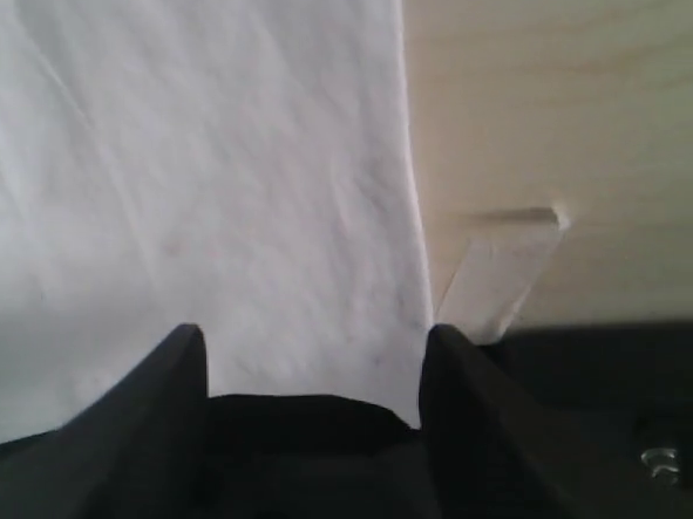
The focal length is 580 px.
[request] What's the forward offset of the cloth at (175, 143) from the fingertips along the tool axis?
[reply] Looks like 4.9 centimetres.
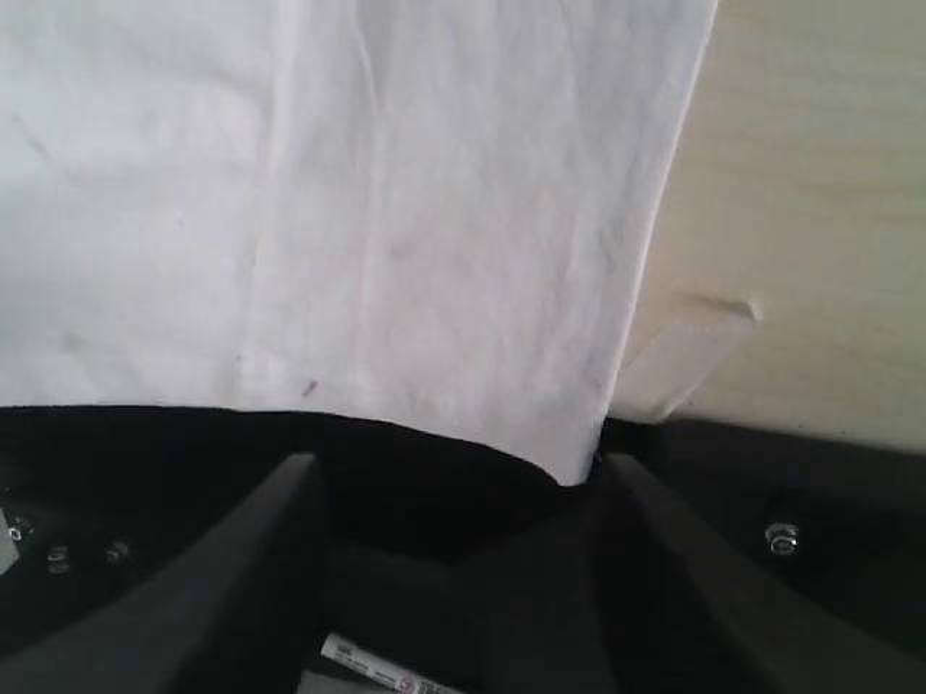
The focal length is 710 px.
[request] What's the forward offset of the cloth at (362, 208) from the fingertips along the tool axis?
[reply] Looks like 12.1 centimetres.
